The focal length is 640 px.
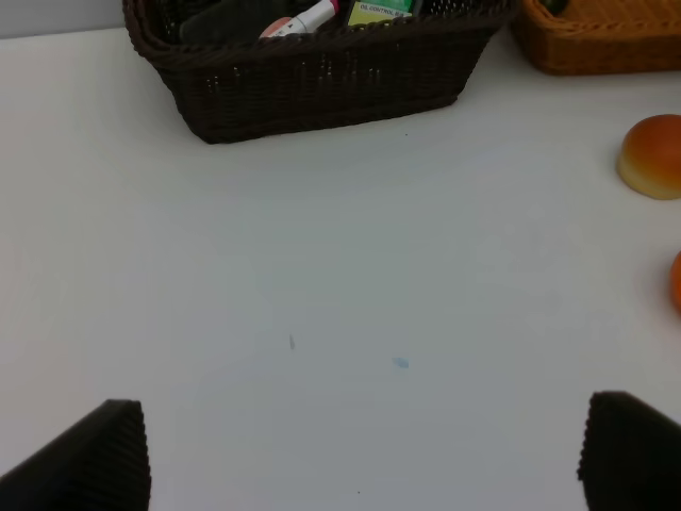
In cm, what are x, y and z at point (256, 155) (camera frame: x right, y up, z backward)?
(-7.3, 8.5, -52.9)

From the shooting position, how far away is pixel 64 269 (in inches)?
17.64

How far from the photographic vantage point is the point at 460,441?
39.3 centimetres

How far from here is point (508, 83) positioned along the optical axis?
609mm

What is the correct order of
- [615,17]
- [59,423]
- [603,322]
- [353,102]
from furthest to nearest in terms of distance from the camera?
[615,17] → [353,102] → [603,322] → [59,423]

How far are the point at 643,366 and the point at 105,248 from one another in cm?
37.7

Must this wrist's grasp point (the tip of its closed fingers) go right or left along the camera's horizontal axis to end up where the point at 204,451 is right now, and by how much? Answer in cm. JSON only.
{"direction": "left", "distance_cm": 8.6}

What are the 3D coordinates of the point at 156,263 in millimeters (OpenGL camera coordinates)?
(-134, -3, -457)

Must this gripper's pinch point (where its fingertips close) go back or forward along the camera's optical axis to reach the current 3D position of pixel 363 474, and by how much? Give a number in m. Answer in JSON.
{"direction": "forward", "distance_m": 0.253}

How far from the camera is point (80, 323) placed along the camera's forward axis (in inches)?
16.71

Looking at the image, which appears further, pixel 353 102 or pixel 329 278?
pixel 353 102

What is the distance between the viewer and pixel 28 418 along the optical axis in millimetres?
384

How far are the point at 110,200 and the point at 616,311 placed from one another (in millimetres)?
378

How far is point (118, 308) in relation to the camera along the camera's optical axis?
0.433 metres

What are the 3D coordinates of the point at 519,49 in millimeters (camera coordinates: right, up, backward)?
(171, 207, -641)

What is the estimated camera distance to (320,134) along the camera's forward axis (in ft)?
1.804

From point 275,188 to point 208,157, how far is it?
6.4cm

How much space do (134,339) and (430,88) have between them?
0.312 meters

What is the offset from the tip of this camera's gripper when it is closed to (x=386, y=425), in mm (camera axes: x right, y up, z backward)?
(21, -71, -272)

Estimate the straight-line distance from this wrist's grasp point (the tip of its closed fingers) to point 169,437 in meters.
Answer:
0.289

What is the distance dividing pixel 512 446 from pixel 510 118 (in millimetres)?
306

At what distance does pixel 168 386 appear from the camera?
40.2 centimetres

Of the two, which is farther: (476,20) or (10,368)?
(476,20)

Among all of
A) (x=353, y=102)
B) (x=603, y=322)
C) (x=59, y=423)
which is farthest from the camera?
(x=353, y=102)

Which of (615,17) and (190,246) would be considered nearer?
(190,246)

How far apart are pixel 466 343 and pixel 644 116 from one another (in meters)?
0.308

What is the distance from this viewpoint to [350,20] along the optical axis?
0.558 meters
